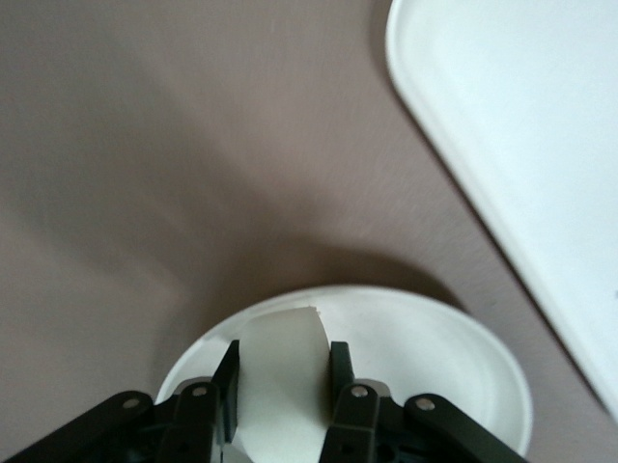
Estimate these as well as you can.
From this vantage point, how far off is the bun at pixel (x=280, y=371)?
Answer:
130 millimeters
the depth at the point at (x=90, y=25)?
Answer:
143 millimeters
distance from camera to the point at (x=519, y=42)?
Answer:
149 millimeters
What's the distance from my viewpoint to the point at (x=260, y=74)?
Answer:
152 millimeters
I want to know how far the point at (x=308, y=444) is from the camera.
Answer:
118 millimeters
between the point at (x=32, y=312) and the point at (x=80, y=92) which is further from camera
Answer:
The point at (x=32, y=312)
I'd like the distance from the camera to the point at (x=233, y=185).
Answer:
169 millimeters
